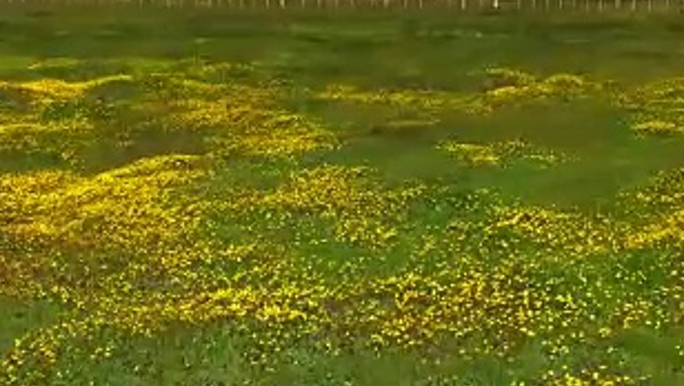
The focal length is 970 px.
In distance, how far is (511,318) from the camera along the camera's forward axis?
19808 millimetres

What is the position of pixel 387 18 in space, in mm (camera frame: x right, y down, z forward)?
(3571, -13656, 75085)

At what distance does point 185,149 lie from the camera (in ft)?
115

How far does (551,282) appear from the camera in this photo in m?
21.4

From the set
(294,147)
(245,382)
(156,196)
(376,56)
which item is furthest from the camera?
(376,56)

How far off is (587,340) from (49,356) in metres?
10.4

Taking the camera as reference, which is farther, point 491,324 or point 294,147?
point 294,147

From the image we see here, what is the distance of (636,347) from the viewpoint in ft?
60.0

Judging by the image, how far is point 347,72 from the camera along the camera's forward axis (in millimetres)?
51299

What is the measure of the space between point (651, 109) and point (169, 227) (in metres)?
22.2

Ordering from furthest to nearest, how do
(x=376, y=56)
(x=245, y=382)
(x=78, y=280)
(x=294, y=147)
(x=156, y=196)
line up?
(x=376, y=56) > (x=294, y=147) > (x=156, y=196) > (x=78, y=280) > (x=245, y=382)

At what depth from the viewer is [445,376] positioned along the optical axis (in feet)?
58.4

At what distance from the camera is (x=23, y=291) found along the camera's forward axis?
2262 cm

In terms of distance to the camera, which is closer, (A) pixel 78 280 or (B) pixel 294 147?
(A) pixel 78 280

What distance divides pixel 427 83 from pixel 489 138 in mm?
13156

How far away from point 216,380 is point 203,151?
56.9 feet

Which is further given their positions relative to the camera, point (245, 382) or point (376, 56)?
point (376, 56)

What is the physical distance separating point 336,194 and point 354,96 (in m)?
16.6

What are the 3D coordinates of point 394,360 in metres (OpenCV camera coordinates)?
(1.01, 3.16, 18.54)

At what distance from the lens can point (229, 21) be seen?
241ft

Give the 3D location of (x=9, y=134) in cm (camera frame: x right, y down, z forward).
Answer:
(-1241, -226, 3761)

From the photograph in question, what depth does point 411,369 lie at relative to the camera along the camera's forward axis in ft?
59.6

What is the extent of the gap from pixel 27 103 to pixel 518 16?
42.6 metres
